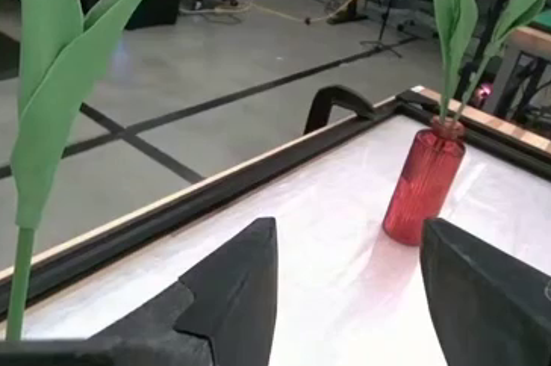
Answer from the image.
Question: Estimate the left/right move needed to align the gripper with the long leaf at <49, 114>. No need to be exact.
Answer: That's 0.09 m to the left.

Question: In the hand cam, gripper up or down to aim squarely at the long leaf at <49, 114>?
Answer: Should be up.

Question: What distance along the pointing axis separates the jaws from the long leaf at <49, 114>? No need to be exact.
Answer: Looks like 0.05 m.

